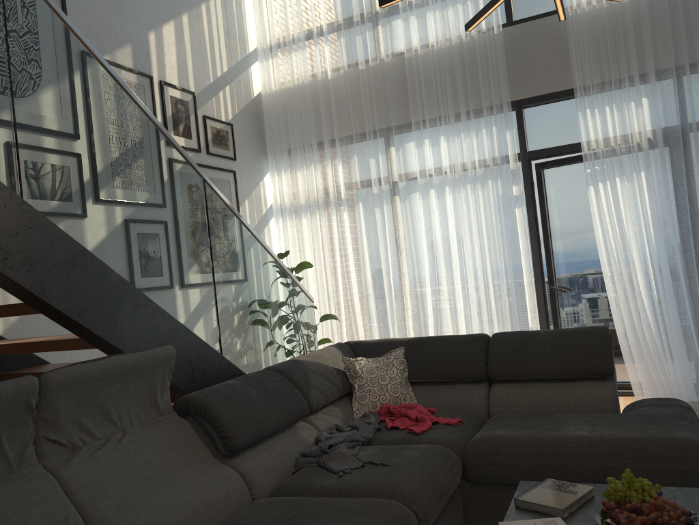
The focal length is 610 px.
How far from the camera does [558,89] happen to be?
4.91 metres

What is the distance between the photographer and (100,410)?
2140 millimetres

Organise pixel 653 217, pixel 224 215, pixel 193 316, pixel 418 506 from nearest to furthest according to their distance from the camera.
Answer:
pixel 418 506
pixel 193 316
pixel 224 215
pixel 653 217

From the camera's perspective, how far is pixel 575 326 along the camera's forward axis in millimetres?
5156

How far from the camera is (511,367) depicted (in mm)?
3297

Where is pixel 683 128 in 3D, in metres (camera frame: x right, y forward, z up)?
(2.47, 4.47, 0.99)

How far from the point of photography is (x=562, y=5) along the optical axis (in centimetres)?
209

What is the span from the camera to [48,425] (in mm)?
1955

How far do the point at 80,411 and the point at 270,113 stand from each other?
4236mm

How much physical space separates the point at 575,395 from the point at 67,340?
2.46 meters

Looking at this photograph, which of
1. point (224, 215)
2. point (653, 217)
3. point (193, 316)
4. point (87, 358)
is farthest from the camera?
point (653, 217)

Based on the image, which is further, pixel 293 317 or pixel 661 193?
pixel 661 193

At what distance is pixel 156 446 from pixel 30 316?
1626 mm

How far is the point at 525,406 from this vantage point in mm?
3198

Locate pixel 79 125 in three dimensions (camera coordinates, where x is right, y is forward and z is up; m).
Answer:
(-1.07, 2.40, 0.54)

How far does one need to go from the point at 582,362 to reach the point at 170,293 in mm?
2105

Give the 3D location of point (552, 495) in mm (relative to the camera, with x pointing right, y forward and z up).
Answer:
(689, 2055, -789)

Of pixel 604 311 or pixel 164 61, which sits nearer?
pixel 164 61

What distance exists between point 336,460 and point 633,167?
3.41 meters

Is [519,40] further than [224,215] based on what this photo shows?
Yes

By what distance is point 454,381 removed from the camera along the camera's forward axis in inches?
135

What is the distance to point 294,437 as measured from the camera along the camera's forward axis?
2779 mm

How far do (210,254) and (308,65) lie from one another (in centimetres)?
309
